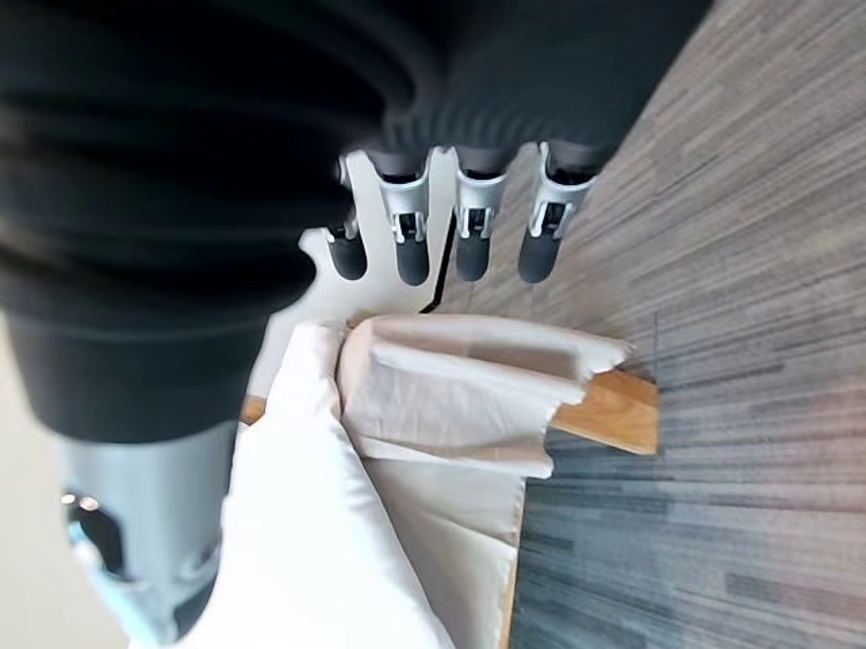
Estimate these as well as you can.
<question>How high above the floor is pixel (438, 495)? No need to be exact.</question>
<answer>14 inches</answer>
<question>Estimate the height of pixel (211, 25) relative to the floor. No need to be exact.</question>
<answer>26 inches</answer>
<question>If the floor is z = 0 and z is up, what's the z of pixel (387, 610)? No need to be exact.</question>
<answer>17 inches</answer>
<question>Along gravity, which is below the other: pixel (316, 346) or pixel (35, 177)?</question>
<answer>pixel (316, 346)</answer>
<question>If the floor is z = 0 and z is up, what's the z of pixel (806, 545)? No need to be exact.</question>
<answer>0 inches</answer>
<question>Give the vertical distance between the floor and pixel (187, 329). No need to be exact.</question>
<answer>26 inches</answer>
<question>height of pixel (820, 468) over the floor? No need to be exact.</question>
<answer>0 inches</answer>
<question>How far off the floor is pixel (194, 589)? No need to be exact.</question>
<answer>25 inches</answer>
